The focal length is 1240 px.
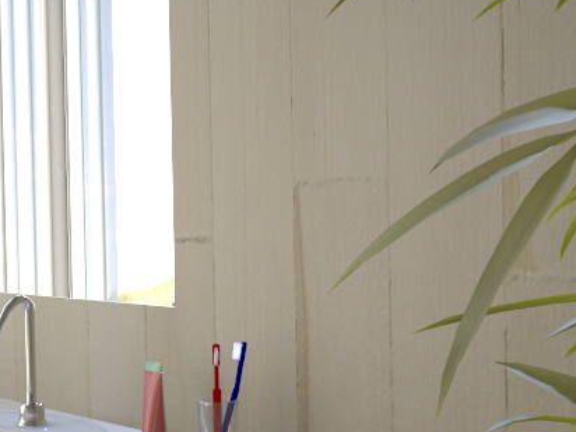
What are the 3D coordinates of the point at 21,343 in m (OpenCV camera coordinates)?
(-0.51, 0.24, 2.32)

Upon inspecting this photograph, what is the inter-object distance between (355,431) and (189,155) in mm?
520

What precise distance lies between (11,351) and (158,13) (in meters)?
0.77

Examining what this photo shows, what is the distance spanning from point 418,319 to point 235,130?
0.44 meters

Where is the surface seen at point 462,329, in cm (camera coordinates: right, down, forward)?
(6, 4, 44)

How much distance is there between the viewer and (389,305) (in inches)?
62.5

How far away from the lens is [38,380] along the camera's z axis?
2.27 metres

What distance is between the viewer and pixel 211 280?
1865 millimetres

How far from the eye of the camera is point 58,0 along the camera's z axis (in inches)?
86.5

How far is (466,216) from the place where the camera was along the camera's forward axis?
58.6 inches

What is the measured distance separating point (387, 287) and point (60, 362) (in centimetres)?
84

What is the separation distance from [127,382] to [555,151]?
93cm

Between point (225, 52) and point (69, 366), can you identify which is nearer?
point (225, 52)

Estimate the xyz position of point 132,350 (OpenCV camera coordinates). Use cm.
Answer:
(-26, 22, 203)

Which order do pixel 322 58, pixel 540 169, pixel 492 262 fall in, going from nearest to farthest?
pixel 492 262
pixel 540 169
pixel 322 58

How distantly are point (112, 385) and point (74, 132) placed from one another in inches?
17.7

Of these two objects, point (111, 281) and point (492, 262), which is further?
point (111, 281)

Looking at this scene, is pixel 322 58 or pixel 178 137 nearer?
pixel 322 58

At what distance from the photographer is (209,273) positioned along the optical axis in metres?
1.87

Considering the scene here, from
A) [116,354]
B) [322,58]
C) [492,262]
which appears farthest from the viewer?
[116,354]

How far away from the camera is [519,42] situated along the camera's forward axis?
1427mm

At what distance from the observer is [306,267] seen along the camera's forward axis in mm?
1703

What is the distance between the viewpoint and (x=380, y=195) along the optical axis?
159 cm
